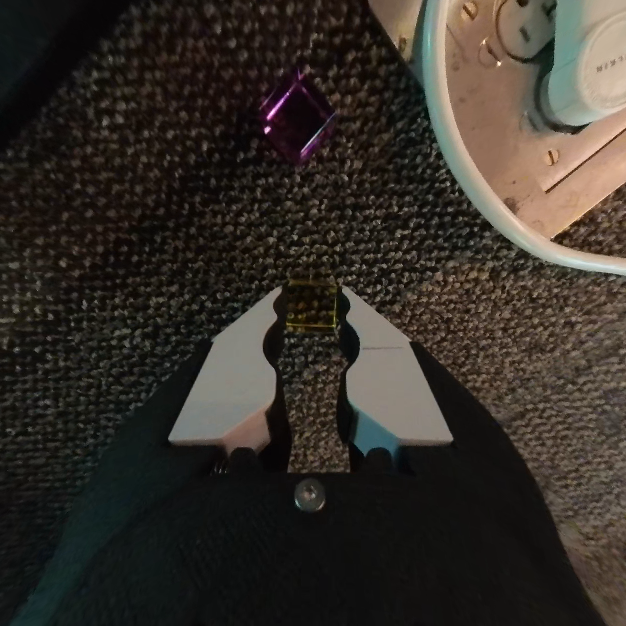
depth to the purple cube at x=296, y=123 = 4.9 inches
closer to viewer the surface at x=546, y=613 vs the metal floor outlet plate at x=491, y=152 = the surface at x=546, y=613
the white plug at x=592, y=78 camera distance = 4.6 inches
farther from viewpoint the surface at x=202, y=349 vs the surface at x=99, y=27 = the surface at x=99, y=27
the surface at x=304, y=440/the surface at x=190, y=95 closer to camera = the surface at x=190, y=95
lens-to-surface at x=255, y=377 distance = 3.2 inches
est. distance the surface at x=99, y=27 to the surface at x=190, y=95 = 1.8 inches
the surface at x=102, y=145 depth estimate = 5.3 inches
